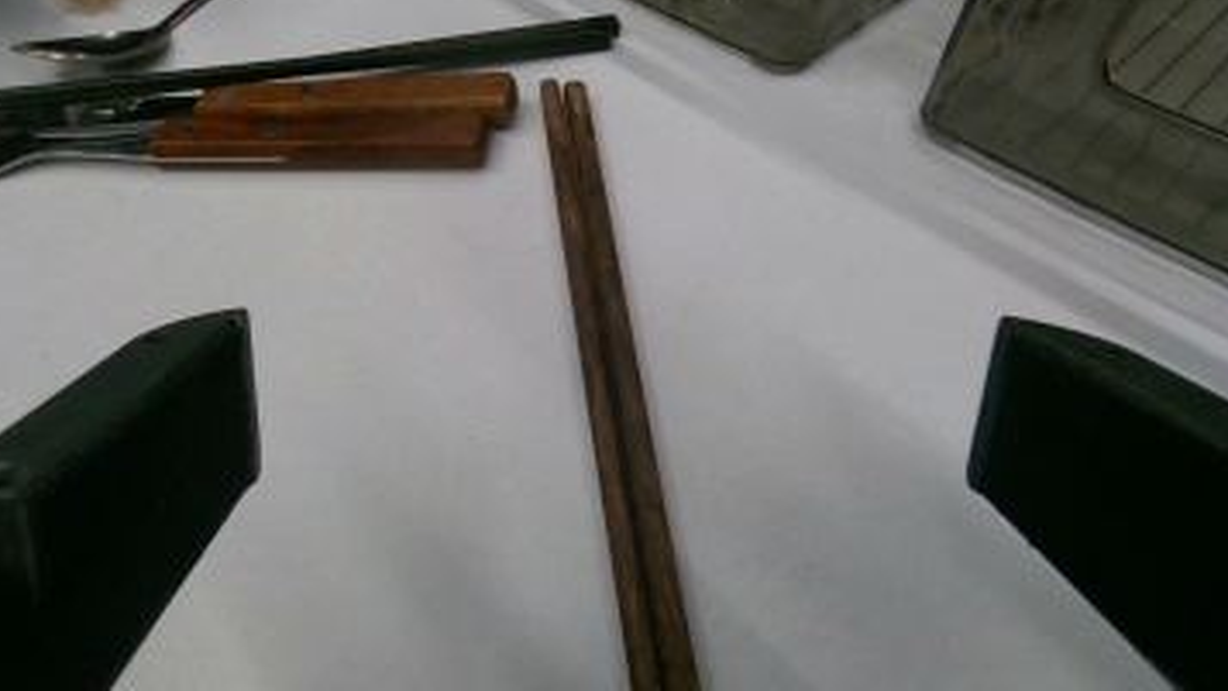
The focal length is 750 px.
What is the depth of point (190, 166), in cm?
22.1
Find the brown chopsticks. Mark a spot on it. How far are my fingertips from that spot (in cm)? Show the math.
Where the fingertips would meet: pixel (595, 322), depth ~ 11.2 cm
Brown chopsticks: pixel (607, 383), depth ~ 16.2 cm
Forward = object depth - fingertip depth = 16.2 - 11.2 = 5.0 cm
Right of the fingertips ~ 0.7 cm
Down from the fingertips ~ 1.6 cm
Total distance = sqrt(forward**2 + right**2 + down**2) = sqrt(5.0**2 + 0.7**2 + 1.6**2) = 5.3 cm
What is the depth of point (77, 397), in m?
0.068
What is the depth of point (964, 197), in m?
0.193
